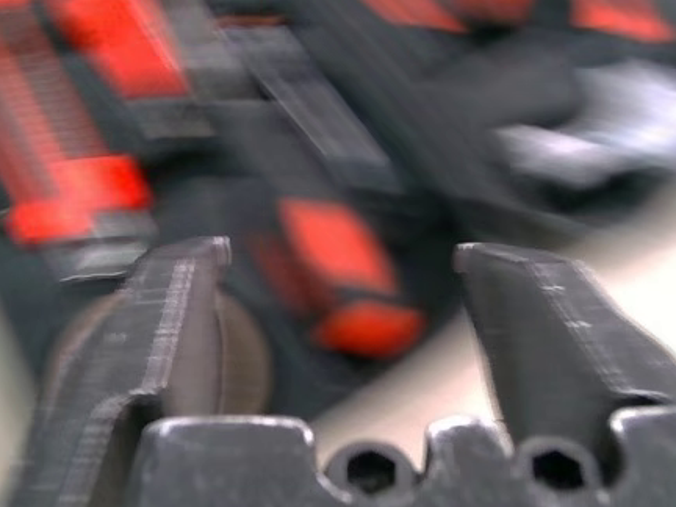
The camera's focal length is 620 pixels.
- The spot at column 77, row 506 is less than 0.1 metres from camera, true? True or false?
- true
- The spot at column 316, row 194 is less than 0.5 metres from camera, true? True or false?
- true
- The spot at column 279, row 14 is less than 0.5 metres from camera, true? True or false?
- true
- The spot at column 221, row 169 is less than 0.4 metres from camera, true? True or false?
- true
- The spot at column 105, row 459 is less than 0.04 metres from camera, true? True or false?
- false
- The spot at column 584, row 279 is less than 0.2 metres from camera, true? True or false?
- true
